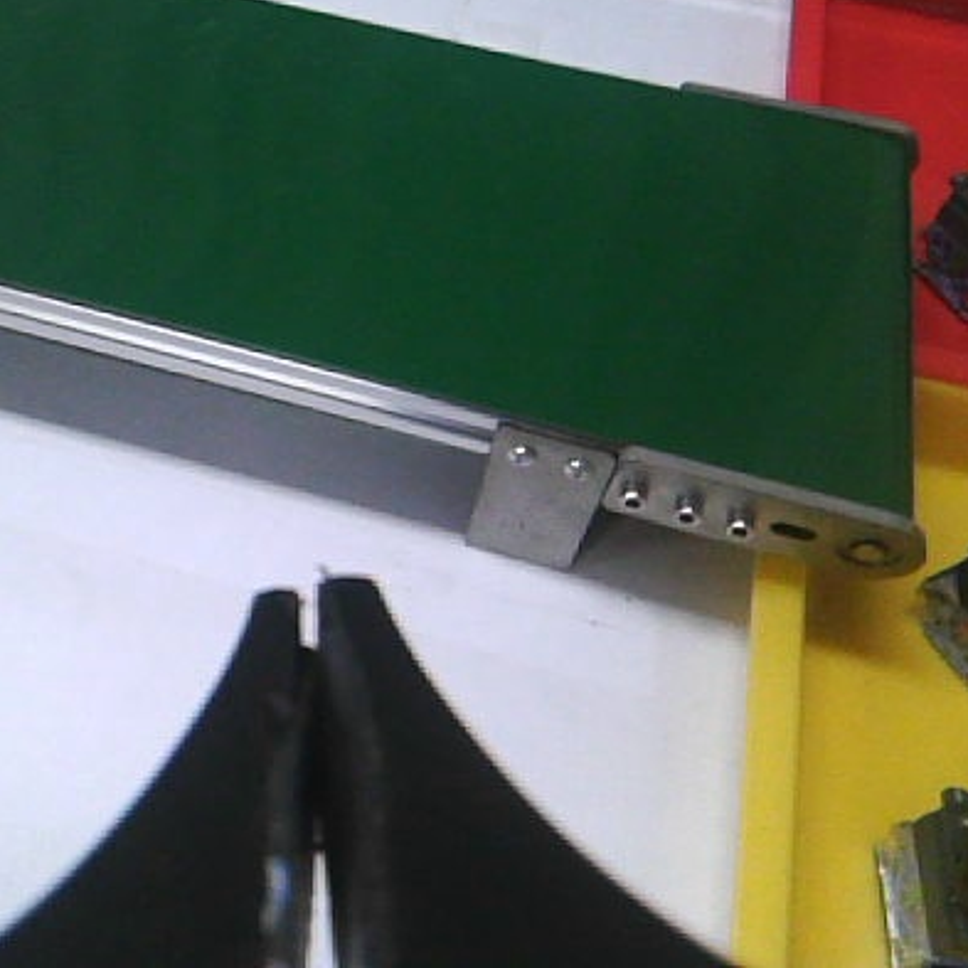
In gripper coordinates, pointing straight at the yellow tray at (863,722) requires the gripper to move down.
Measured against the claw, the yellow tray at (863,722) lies right.
